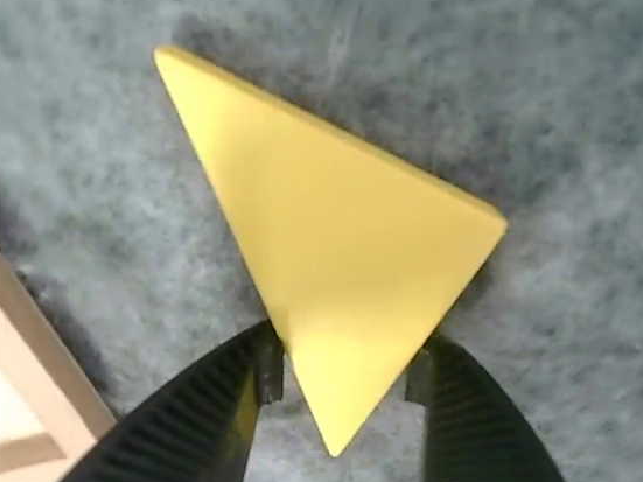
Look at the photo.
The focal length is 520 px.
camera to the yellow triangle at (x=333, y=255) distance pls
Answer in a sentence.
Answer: The depth is 10.0 cm.
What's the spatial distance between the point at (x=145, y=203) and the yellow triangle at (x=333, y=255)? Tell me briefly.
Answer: Around 3.9 cm.
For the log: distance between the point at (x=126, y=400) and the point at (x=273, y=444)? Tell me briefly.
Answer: Just about 3.8 cm.
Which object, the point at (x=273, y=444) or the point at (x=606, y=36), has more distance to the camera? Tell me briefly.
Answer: The point at (x=273, y=444).
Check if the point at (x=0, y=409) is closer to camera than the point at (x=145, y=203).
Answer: No.
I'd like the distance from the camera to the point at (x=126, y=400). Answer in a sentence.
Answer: The depth is 12.7 cm.
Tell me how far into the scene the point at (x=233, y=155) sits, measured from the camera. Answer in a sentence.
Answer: I'd say 9.2 cm.
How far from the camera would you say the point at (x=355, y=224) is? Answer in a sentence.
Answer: Its depth is about 9.6 cm.
